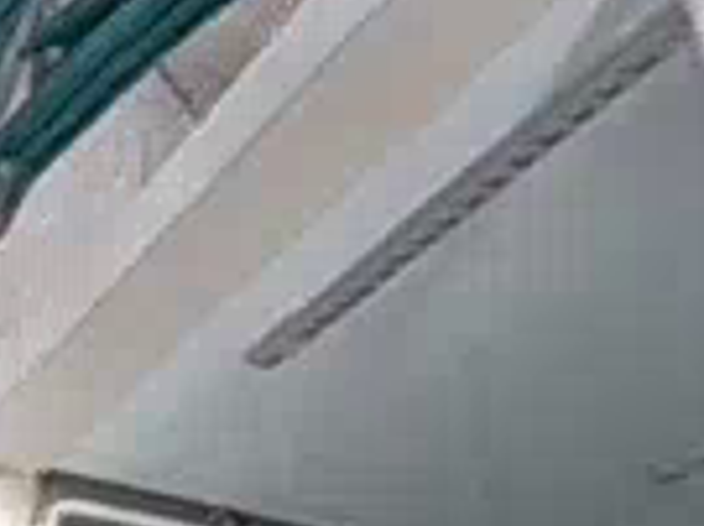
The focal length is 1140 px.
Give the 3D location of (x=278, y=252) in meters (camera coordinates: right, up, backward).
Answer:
(-0.033, 0.004, -0.489)

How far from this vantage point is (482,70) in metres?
0.409

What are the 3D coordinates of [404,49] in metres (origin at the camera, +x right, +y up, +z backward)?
(0.016, 0.074, -0.398)

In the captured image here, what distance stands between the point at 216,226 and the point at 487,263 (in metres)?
0.120

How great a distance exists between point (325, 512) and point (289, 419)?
0.437 ft

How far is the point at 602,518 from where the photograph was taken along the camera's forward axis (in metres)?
0.755

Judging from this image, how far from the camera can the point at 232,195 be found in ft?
1.498

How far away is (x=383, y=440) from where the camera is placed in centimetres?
64.7

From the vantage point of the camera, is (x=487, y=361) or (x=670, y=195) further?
(x=487, y=361)

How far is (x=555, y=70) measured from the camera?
412mm

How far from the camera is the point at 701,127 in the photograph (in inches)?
17.38

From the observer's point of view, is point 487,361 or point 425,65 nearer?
point 425,65

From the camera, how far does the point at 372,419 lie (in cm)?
62.6

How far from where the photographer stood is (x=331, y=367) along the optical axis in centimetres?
57.6

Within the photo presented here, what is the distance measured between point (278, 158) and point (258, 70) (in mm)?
40

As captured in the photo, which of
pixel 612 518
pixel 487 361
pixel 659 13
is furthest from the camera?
pixel 612 518

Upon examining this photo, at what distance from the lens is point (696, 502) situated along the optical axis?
72.7 centimetres

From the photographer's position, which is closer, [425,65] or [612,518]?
[425,65]

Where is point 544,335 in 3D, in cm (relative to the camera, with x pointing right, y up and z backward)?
(8.8, -3.5, -56.3)

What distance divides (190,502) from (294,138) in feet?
1.137

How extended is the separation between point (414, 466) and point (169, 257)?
0.251 metres

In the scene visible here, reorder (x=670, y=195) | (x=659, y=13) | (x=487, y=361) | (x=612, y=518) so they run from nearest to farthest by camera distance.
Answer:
(x=659, y=13) → (x=670, y=195) → (x=487, y=361) → (x=612, y=518)

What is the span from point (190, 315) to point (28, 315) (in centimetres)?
10.9
